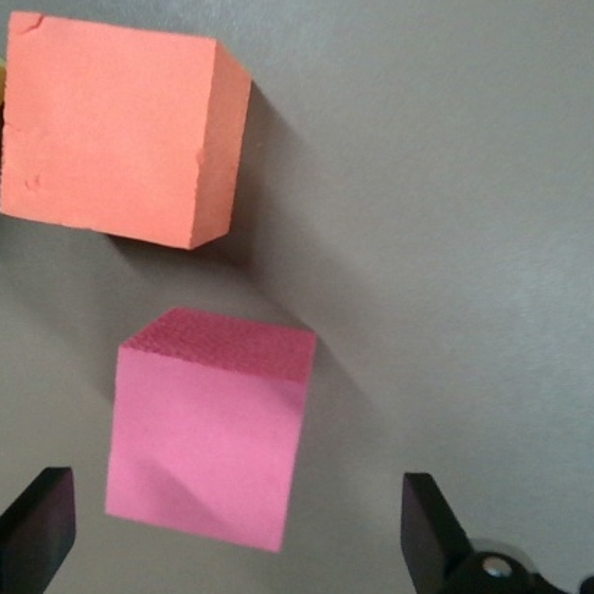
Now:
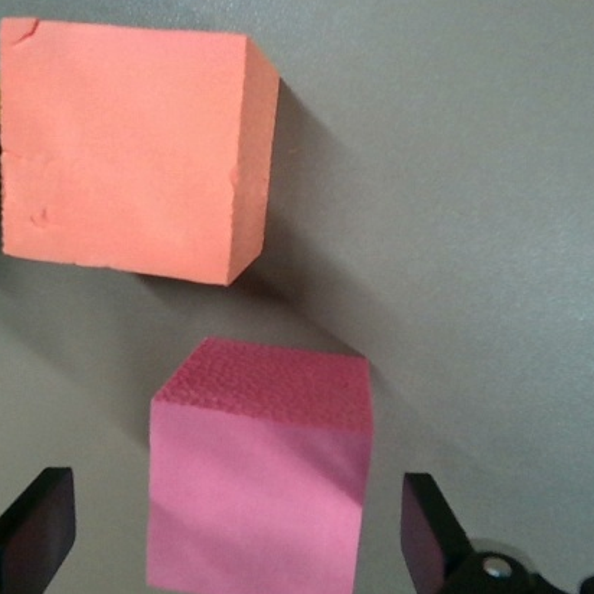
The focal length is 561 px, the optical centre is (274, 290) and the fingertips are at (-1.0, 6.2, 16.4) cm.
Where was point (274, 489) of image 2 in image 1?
[220, 429]
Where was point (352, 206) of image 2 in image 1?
[309, 197]
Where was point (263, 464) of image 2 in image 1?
[212, 407]
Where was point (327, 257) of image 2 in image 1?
[285, 240]
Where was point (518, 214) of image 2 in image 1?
[453, 211]
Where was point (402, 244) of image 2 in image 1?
[351, 232]
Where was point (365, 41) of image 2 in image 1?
[327, 52]
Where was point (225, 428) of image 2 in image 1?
[181, 374]
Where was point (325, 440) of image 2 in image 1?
[265, 388]
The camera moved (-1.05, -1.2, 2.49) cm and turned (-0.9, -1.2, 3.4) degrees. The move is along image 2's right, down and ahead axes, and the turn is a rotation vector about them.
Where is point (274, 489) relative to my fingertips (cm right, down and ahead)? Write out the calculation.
Match in image 1: (220, 429)
Lens distortion: small
Corrected for the turn = (220, 429) rotated by (0.9, 1.2, -3.4) degrees = (240, 422)
Disparity in y = 422 - 489 = -67 px
Pixels from centre = 422 - 290 = 132 px
Depth = (focal length * move down - pixels from centre * move ahead) / disparity = (561 * (-1.2) - 132 * 2.49) / (-67) = (-673.2 - 328.68) / (-67) = -1001.88 / (-67) = 15.0 cm
Right of the camera = (x - centre x) * depth / focal length = (274 - 274) * 15.0 / 561 = 0.0 cm
Down from the camera = (y - centre y) * depth / focal length = (489 - 290) * 15.0 / 561 = 5.3 cm
From the fingertips = (right, down, depth) - fingertips = (0.0, 5.3, 15.0) - (-1.0, 6.2, 16.4) = (1.0, -0.9, -1.4) cm
Is that point where the fingertips would close? maybe
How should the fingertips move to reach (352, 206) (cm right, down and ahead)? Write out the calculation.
Match in image 1: (309, 197)
Lens distortion: small
Corrected for the turn = (309, 197) rotated by (0.9, 1.2, -3.4) degrees = (315, 186)
Disparity in x = 315 - 352 = -37 px
Pixels from centre = 315 - 274 = 41 px
Depth = (focal length * move right - pixels from centre * move ahead) / disparity = (561 * (-1.05) - 41 * 2.49) / (-37) = (-589.05 - 102.09) / (-37) = -691.14 / (-37) = 18.7 cm
Right of the camera = (x - centre x) * depth / focal length = (352 - 274) * 18.7 / 561 = 2.6 cm
Down from the camera = (y - centre y) * depth / focal length = (206 - 290) * 18.7 / 561 = -2.8 cm
From the fingertips = (right, down, depth) - fingertips = (2.6, -2.8, 18.7) - (-1.0, 6.2, 16.4) = (3.6, -9.0, 2.3) cm
Is that point where the fingertips would close? no
